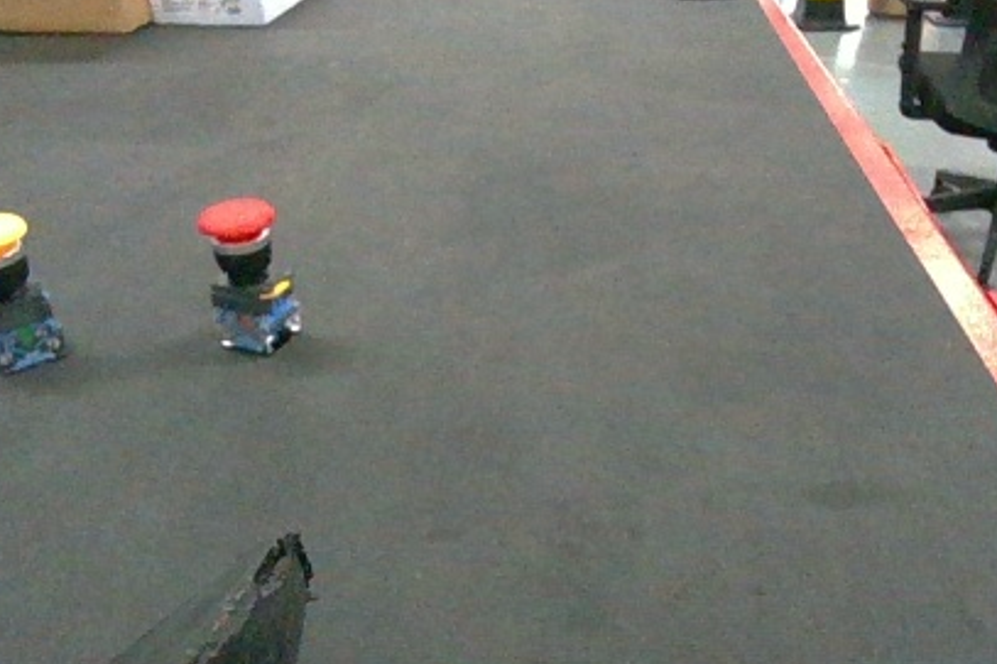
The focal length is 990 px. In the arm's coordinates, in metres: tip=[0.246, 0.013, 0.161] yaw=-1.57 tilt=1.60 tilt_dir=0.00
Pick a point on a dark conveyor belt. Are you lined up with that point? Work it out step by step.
Dark conveyor belt: pixel (701, 616)
Going straight down, the gripper lands: below the image
Gap right in the image ≈ 0.024 m
Gap up in the image ≈ 0.208 m
Image right, in the arm's axes = (cos(yaw), sin(yaw)) = (cos(-1.57), sin(-1.57)) = (0.001, -1.000)
Image up, in the arm's axes = (-sin(yaw), cos(yaw)) = (1.000, 0.001)
Move = gap right × image right + gap up × image up = 0.024 × (0.001, -1.000) + 0.208 × (1.000, 0.001) = (0.208, -0.024) m
New position = tip + move = (0.246, 0.013) + (0.208, -0.024) = (0.454, -0.011) m
Length of the move = √(0.208² + (-0.024)²) = 0.209 m
Lined up (within 0.02 m)? 0.209 ≥ 0.02, so no
